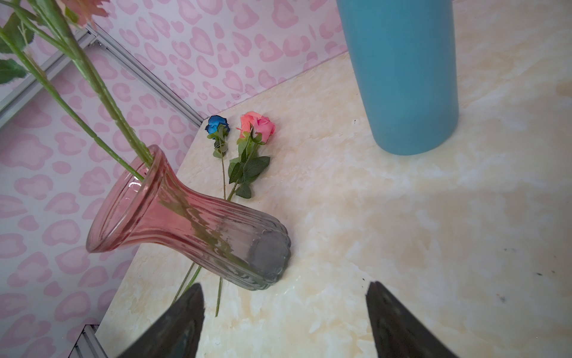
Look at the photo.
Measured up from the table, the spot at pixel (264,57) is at 6.6 cm.
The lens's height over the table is 26.0 cm.
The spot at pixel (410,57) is 13.2 cm above the table.
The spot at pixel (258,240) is 6.9 cm above the table.
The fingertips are 17.3 cm off the table.
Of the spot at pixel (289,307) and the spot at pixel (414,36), the spot at pixel (414,36) is higher.
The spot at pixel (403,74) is 11.9 cm above the table.
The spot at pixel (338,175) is 0.0 cm above the table.
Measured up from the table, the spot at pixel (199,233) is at 14.4 cm.
